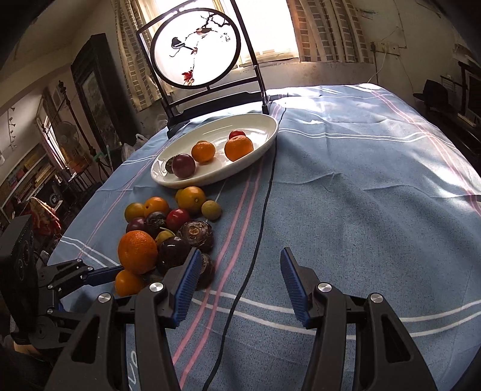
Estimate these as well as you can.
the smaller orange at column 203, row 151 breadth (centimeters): 4
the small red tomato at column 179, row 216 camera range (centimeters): 20
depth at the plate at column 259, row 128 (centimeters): 35
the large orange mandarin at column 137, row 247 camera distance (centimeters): 15
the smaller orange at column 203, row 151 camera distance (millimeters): 307
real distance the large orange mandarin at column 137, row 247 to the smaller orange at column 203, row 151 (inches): 8
